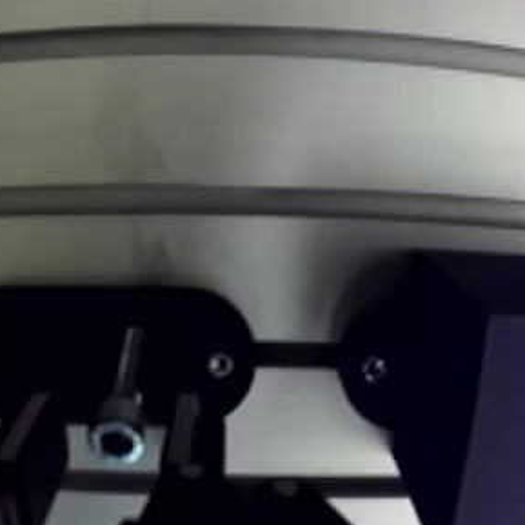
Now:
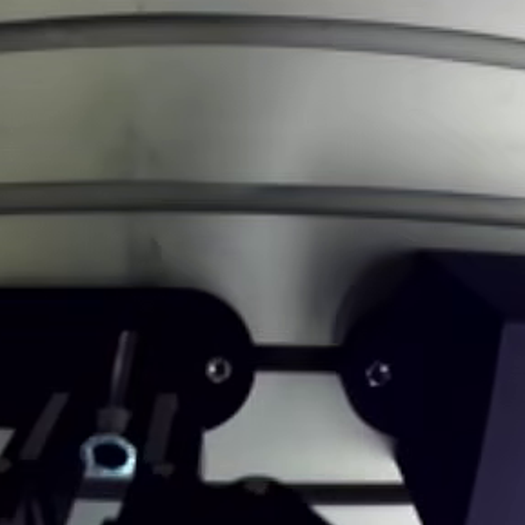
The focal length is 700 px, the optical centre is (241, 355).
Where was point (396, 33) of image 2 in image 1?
[392, 42]
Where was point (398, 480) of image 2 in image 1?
[394, 472]
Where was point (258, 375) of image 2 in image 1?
[259, 370]
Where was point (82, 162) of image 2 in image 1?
[91, 166]
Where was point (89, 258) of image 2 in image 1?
[98, 258]
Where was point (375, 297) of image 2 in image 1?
[371, 295]
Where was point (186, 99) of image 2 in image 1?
[190, 105]
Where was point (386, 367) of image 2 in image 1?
[381, 363]
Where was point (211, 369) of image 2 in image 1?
[214, 365]
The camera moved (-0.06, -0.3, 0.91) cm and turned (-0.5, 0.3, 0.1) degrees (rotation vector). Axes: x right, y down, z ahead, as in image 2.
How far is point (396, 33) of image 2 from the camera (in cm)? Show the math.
Match in image 1: (392, 42)
Lens distortion: too large to triangulate
Depth by eye: about 19.0 cm
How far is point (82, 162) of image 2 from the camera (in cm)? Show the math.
Match in image 1: (91, 166)
Lens distortion: too large to triangulate
Depth by eye: about 19.7 cm
